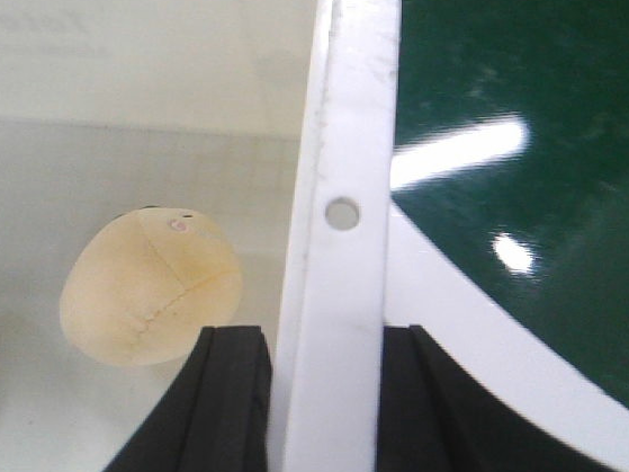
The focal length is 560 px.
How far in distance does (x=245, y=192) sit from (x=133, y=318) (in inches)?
4.90

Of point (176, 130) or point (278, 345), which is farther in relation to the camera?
point (176, 130)

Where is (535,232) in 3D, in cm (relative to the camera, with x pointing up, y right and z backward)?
(0.3, 16.5, -41.9)

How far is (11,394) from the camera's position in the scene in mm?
311

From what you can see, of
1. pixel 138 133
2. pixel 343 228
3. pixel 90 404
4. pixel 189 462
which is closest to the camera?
pixel 189 462

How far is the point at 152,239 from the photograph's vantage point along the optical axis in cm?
25.2

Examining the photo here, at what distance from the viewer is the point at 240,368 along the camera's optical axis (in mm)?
93

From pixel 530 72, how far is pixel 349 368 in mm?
467

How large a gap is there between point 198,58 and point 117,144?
111 mm

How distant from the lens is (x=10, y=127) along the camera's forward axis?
375mm

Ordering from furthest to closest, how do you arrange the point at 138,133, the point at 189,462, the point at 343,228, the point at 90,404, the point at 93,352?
the point at 138,133
the point at 90,404
the point at 93,352
the point at 343,228
the point at 189,462

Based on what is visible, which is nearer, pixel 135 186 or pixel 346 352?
pixel 346 352

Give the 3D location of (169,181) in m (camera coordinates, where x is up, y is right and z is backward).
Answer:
(0.034, -0.092, -0.351)

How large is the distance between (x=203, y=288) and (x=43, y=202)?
167mm

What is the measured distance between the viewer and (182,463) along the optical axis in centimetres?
7.4

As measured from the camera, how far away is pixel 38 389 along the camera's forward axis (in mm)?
311

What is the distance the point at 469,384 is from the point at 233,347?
0.040 meters

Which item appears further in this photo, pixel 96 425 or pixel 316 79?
pixel 96 425

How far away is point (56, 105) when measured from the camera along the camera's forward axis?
35.3 cm

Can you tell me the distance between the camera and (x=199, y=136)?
1.183 ft

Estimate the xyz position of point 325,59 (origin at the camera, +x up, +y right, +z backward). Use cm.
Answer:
(3.7, 0.2, -11.6)

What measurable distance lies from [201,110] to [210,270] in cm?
12.5

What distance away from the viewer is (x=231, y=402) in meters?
0.085
